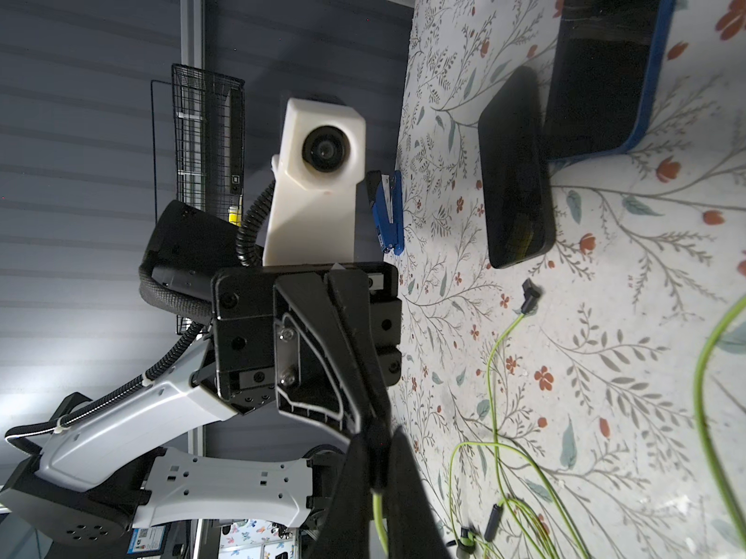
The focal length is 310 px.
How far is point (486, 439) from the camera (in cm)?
28.5
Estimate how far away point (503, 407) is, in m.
0.265
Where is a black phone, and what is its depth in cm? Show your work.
Pixel: (520, 218)
Edge pixels: (506, 79), (523, 259)
Size in pixels = sqrt((523 - 506)^2 + (259 - 79)^2) = 181 px
Actual size: about 14.8 cm
Depth = focal length * actual size / size in pixels = 310 * 14.8 / 181 = 25.3 cm
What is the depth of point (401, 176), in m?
0.570
